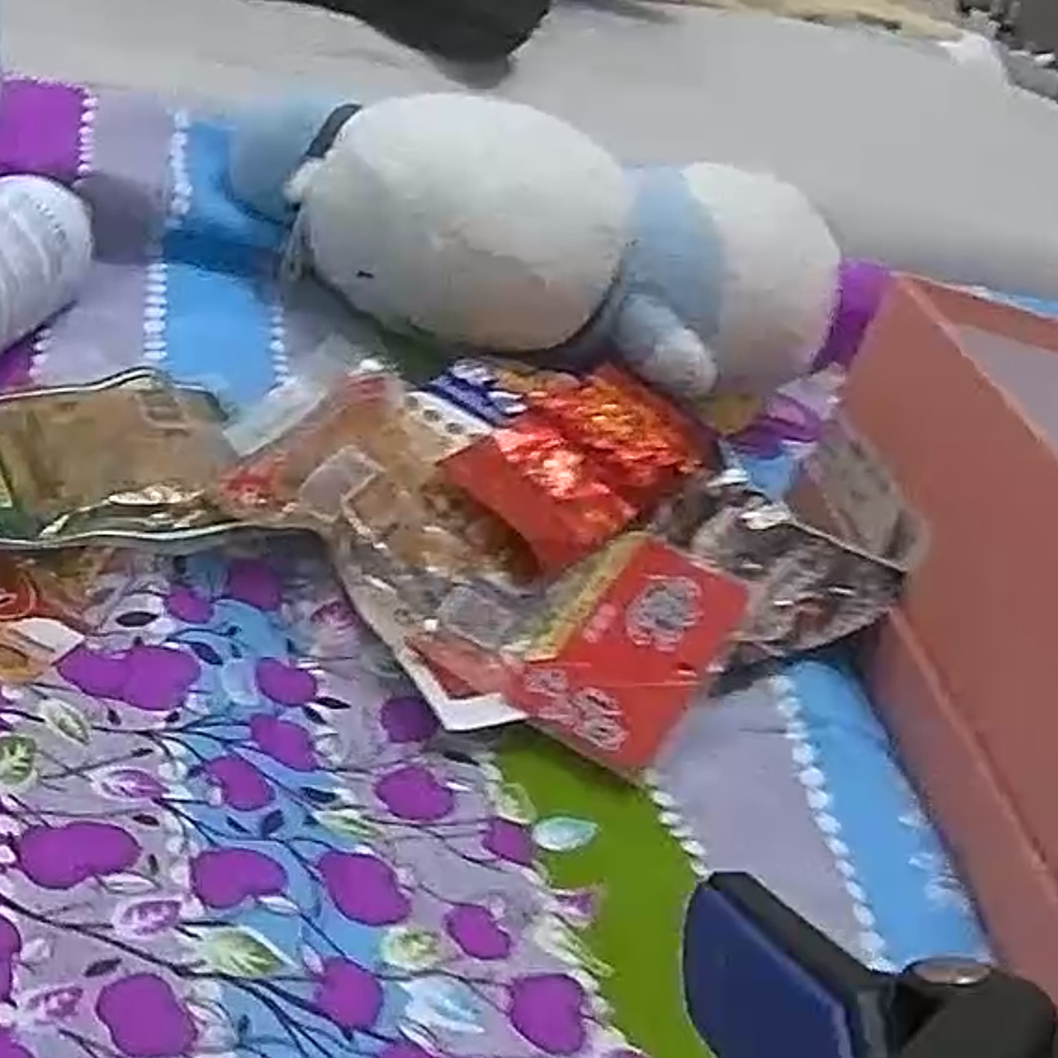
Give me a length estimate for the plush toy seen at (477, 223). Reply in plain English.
The physical length of the plush toy seen at (477, 223) comes to roughly 0.269 m.
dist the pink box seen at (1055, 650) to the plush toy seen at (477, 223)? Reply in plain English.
Between the pink box seen at (1055, 650) and the plush toy seen at (477, 223), the distance is 0.266 m.
